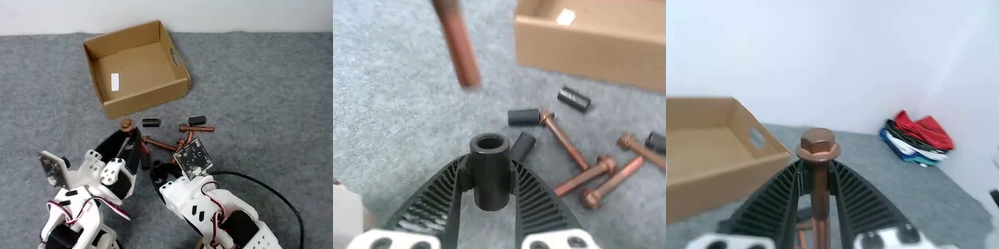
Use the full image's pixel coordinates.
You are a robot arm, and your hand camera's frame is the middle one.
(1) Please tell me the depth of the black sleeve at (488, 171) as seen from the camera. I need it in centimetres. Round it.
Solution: The black sleeve at (488, 171) sits about 12cm away.
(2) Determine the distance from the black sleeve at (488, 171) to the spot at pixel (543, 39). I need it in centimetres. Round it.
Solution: It comes to 19cm.
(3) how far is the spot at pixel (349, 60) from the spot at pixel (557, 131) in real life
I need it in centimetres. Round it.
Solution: Best guess: 32cm.
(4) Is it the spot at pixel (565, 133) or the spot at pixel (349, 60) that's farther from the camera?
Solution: The spot at pixel (349, 60) sits farther back.
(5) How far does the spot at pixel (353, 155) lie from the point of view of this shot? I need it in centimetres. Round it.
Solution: Close to 26cm.
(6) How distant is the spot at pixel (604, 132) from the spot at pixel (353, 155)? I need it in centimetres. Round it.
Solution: Roughly 28cm.
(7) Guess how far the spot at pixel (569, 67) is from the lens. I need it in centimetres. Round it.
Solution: Maybe 28cm.
